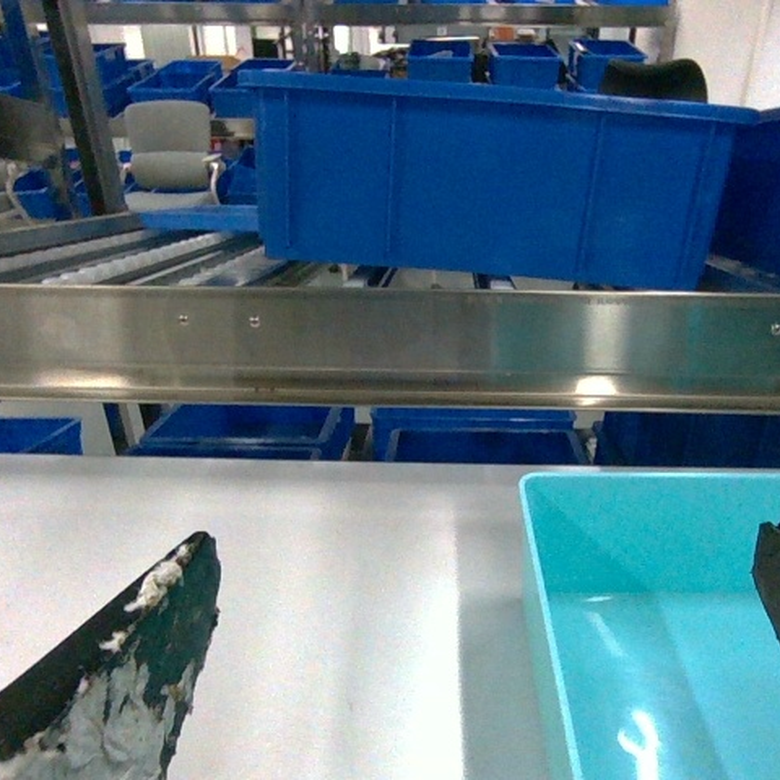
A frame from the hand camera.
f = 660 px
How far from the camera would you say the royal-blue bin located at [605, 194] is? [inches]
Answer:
About 24.2 in.
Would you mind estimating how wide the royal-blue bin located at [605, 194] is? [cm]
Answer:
About 16.5 cm.
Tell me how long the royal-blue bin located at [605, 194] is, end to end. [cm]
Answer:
About 43.7 cm.
